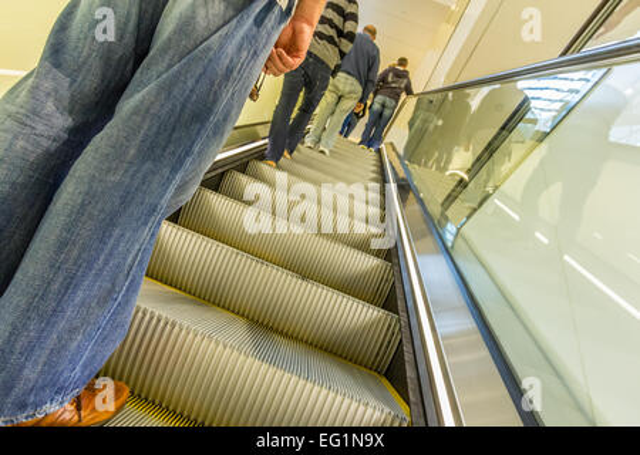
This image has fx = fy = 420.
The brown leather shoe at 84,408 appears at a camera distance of 78.3 centimeters.
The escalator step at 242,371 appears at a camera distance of 97.9 centimeters.
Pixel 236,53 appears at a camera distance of 63.3 centimeters.
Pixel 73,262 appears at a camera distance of 59.2 centimeters.
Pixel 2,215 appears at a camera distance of 60.4 centimeters.
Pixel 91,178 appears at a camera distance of 59.4 centimeters.
